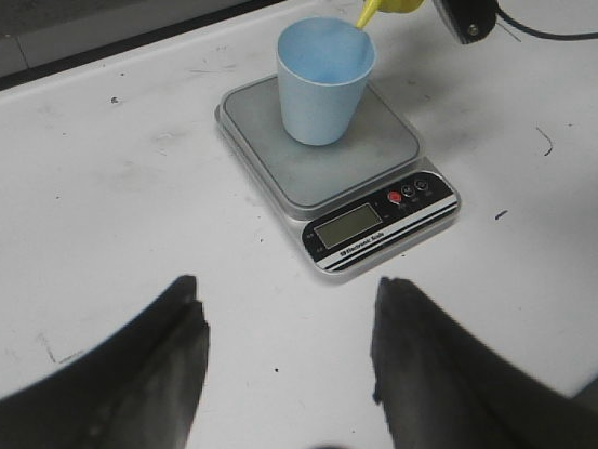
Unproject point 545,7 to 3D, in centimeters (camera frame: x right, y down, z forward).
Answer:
(30.1, -26.5, 63.8)

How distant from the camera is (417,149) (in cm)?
45.5

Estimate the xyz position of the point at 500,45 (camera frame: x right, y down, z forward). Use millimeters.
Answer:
(227, -202, 592)

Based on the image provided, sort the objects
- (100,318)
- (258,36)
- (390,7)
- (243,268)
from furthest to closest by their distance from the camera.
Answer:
(258,36) > (243,268) > (100,318) > (390,7)

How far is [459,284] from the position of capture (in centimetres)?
42.9

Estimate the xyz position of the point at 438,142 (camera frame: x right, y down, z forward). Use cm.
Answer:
(13.4, -7.9, 50.8)

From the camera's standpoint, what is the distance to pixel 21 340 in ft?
1.24

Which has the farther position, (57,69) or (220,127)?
(57,69)

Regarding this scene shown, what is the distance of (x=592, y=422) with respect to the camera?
7.0cm

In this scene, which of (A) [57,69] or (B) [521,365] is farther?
(A) [57,69]

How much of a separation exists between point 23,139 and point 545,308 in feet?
1.52

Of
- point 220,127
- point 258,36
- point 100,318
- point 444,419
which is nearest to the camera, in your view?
point 444,419

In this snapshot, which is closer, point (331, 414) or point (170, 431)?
point (170, 431)

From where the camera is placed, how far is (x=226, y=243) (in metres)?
0.43

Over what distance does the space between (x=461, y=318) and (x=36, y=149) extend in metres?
0.39

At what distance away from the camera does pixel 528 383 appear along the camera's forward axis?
7.9cm

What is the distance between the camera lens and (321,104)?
38.8cm

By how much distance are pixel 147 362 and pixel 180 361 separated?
0.02 m

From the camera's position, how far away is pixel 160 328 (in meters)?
0.09

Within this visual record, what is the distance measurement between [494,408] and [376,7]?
1.085 feet

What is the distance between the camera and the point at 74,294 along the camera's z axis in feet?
1.31

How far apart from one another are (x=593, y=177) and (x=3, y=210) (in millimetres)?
520

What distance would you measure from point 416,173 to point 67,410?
416mm
